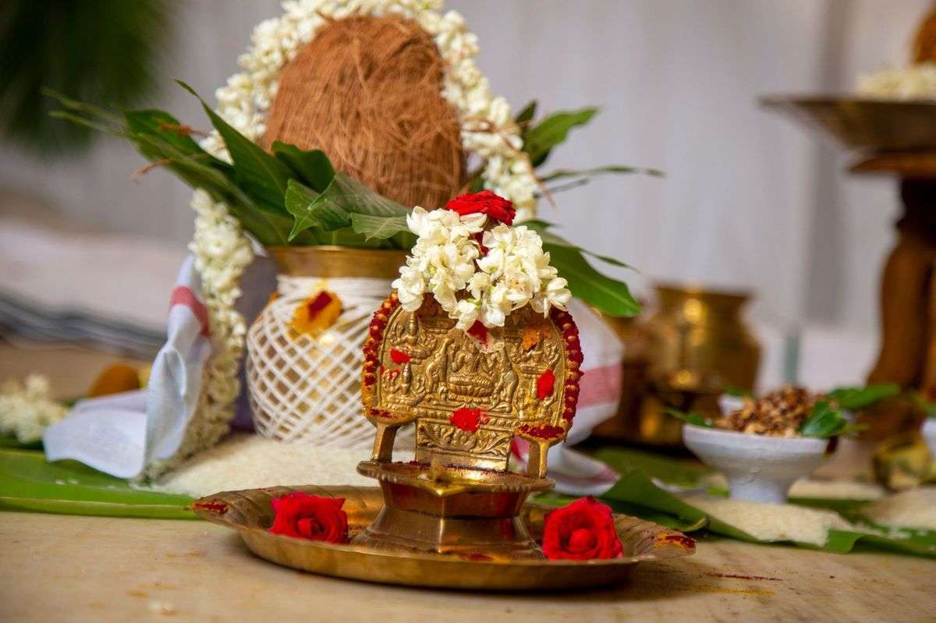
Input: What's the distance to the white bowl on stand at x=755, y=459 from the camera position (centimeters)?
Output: 102.0 cm
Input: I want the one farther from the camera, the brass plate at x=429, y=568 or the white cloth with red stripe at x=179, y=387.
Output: the white cloth with red stripe
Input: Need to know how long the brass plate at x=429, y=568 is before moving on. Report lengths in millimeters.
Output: 227 mm
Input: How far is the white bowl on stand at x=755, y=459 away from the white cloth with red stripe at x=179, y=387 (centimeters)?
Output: 34.0 cm
